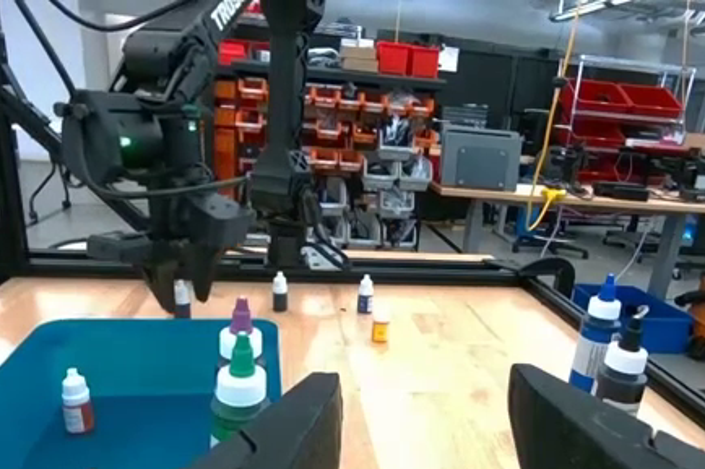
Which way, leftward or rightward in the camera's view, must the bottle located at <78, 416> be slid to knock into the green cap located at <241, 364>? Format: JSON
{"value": "rightward"}

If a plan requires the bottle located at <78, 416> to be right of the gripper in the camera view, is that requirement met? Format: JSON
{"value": "no"}

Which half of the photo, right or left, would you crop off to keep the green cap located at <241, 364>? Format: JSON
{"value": "right"}

